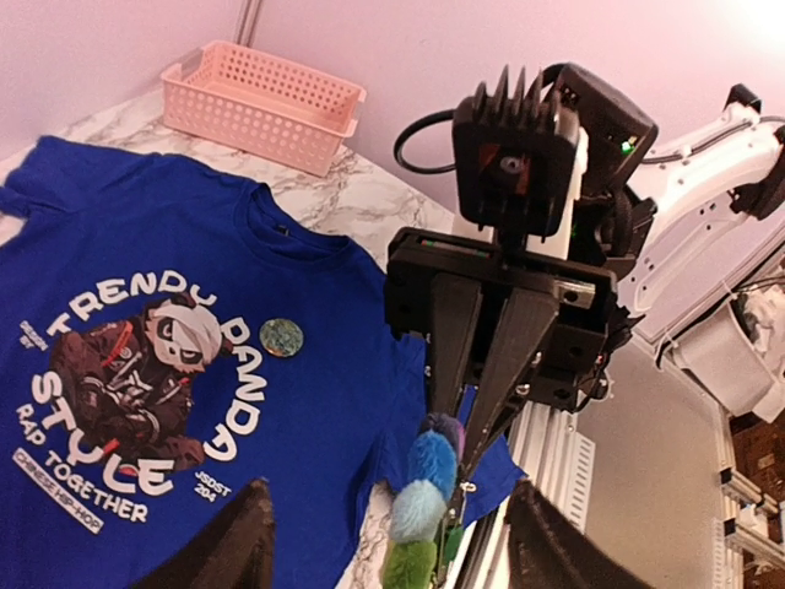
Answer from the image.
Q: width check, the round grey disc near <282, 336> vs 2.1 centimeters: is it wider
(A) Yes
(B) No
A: (A) Yes
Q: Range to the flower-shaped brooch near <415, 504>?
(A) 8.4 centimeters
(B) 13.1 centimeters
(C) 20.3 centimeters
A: (A) 8.4 centimeters
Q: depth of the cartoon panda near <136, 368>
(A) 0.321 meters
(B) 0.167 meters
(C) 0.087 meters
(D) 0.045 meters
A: (A) 0.321 meters
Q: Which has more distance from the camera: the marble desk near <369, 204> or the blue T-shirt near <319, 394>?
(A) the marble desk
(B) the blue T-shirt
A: (A) the marble desk
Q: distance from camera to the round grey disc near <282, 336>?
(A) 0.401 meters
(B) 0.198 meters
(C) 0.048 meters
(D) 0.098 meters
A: (A) 0.401 meters
